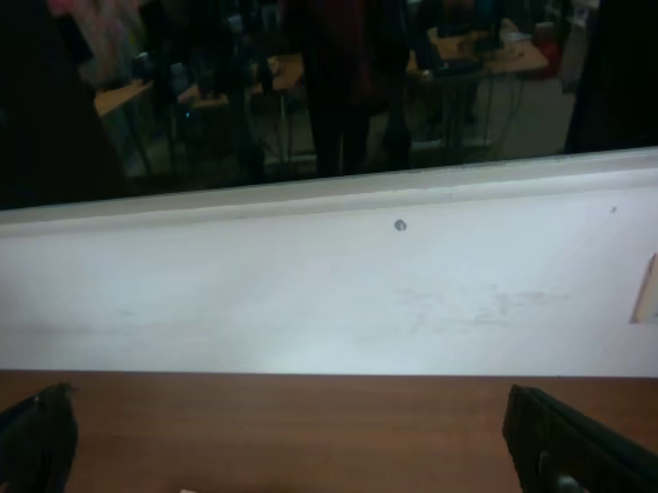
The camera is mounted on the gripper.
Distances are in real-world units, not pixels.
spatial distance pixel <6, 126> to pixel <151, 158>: 26 centimeters.
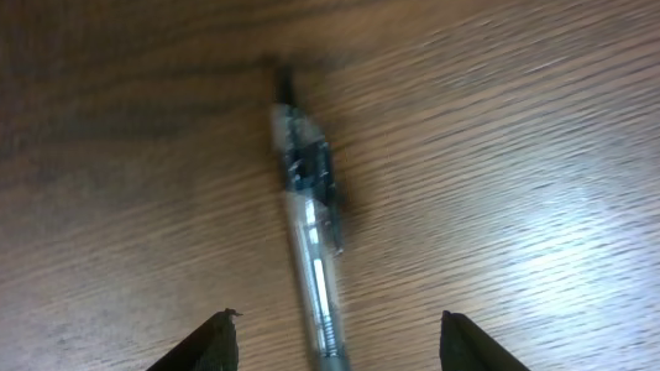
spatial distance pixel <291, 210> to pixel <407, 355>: 7 centimeters.
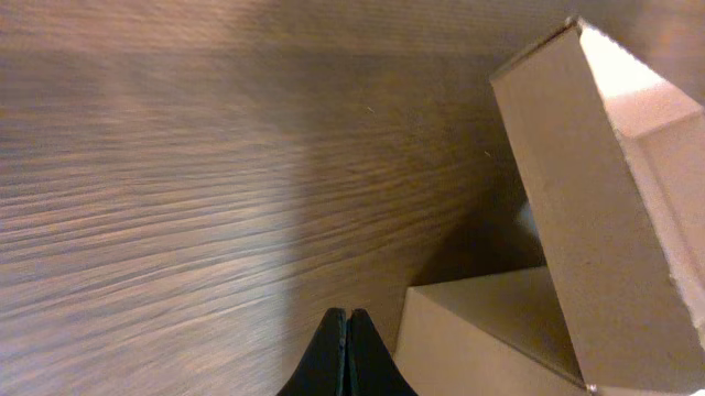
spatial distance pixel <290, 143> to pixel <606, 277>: 13 centimeters.
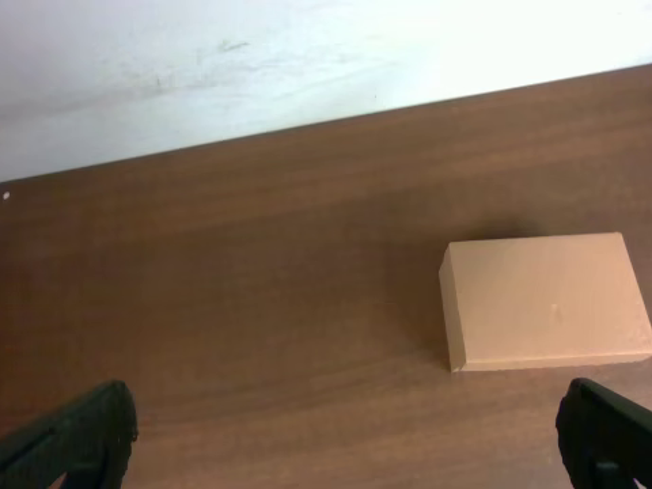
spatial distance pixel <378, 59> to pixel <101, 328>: 53 centimeters.
